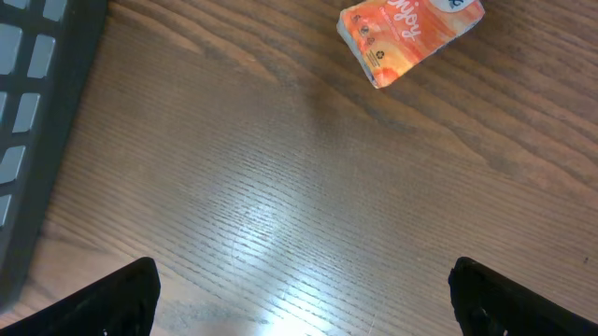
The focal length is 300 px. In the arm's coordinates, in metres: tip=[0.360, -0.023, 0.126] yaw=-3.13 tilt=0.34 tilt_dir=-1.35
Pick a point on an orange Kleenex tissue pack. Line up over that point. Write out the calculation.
Orange Kleenex tissue pack: pixel (393, 31)
Where the gripper would land: (313, 191)
Error right in the image ≈ 0.047 m
Error up in the image ≈ 0.104 m
Image right, in the arm's axes = (cos(yaw), sin(yaw)) = (cos(-3.13), sin(-3.13)) = (-1.000, -0.012)
Image up, in the arm's axes = (-sin(yaw), cos(yaw)) = (0.012, -1.000)
Move = error right * image right + error up * image up = 0.047 * (-1.000, -0.012) + 0.104 * (0.012, -1.000) = (-0.046, -0.105) m
Target = tip + move = (0.360, -0.023) + (-0.046, -0.105) = (0.314, -0.128) m
Distance to move = sqrt((-0.046)^2 + (-0.105)^2) = 0.115 m
Lined up before the move (within 0.02 m)? 0.115 >= 0.02, so no
